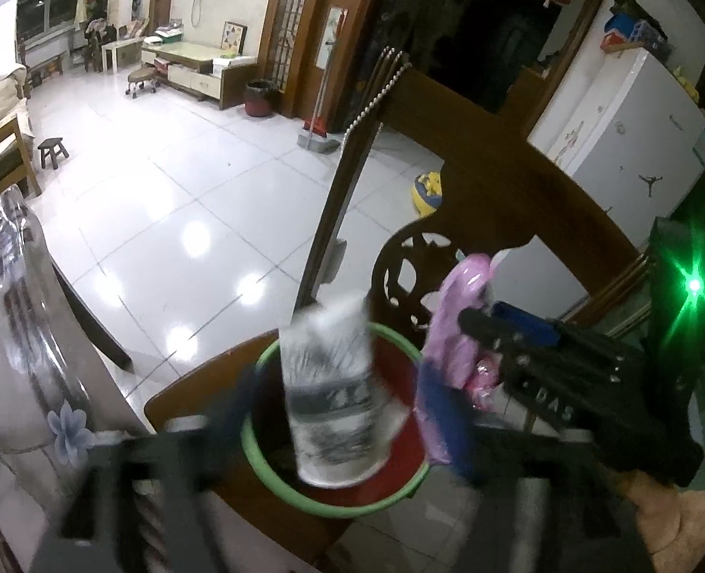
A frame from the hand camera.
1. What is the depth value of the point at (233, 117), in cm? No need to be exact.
Maybe 189 centimetres.
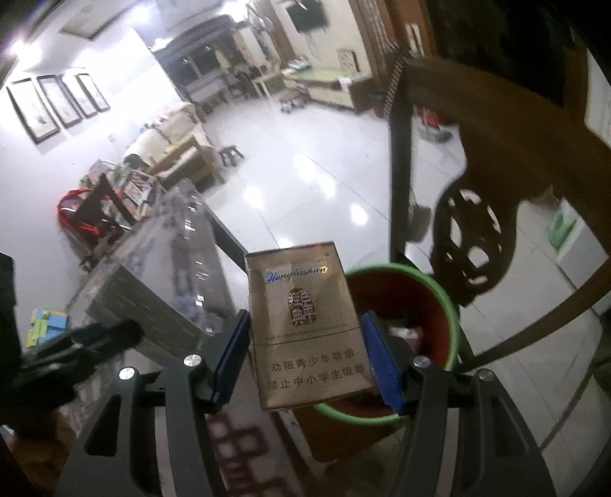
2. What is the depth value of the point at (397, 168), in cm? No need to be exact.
Maybe 39 centimetres.
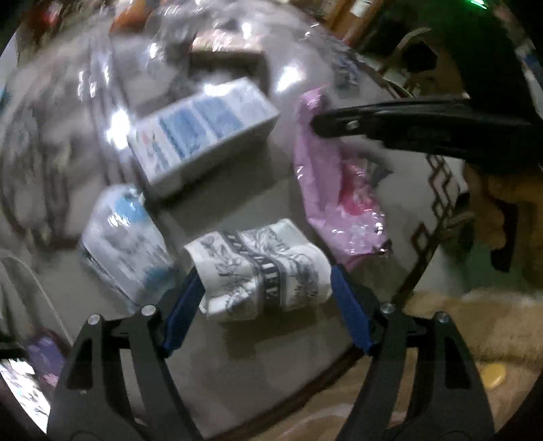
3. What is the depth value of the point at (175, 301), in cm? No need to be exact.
Maybe 8 centimetres.
